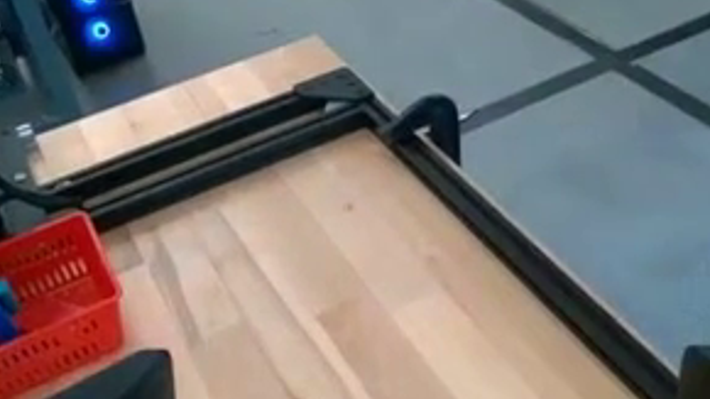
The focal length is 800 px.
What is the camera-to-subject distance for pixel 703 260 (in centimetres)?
173.5

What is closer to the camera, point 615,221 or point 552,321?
point 552,321

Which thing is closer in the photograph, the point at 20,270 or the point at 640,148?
the point at 20,270

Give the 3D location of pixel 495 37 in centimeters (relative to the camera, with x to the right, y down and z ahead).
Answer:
(44.1, -50.4, 252.5)

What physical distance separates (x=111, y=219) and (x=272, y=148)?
0.158 meters

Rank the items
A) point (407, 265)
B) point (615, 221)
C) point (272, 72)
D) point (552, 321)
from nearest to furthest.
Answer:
point (552, 321), point (407, 265), point (272, 72), point (615, 221)

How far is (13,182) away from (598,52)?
204.7 cm

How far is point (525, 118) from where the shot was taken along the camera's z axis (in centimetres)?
219.6

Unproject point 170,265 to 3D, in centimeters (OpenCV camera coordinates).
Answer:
(-15.2, 5.5, 65.4)

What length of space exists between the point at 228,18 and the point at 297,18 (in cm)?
24.5

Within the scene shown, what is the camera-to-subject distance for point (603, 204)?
190.6 centimetres

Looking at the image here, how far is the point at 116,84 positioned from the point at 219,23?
1.475 feet

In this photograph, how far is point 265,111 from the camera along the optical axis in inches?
30.49

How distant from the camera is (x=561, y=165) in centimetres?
202.6

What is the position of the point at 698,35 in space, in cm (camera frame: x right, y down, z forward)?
(103.6, -49.2, 241.3)

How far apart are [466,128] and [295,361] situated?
1.689 m

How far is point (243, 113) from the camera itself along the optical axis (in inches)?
30.49

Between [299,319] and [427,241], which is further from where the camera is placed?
[427,241]

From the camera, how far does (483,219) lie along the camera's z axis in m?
0.639

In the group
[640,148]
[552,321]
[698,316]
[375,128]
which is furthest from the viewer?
[640,148]

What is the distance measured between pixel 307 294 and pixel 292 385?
85 millimetres

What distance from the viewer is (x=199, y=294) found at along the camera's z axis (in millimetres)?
626

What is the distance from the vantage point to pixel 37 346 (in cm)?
54.6
